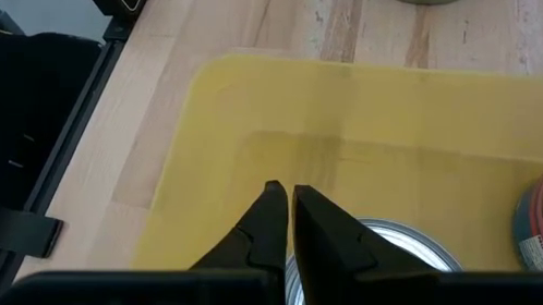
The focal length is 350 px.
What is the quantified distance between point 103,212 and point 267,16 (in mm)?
186

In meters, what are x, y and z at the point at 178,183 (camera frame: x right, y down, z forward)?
(-0.057, 0.019, 0.210)

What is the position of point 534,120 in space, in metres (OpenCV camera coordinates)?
(0.130, -0.016, 0.179)

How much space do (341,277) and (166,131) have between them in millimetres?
202

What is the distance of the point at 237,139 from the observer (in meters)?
0.231

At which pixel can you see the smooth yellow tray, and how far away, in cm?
(228, 125), 22.8 cm

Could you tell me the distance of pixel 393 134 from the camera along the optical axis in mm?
213

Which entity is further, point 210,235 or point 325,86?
point 210,235

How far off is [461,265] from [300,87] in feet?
0.401

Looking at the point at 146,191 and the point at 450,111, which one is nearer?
the point at 450,111

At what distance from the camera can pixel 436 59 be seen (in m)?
0.232

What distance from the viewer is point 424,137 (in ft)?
0.686

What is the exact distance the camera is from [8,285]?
0.215 meters

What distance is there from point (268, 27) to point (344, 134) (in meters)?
0.106

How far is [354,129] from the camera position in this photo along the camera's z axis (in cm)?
21.7

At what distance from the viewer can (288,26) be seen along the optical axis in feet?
0.858

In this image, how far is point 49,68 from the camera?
0.515 meters
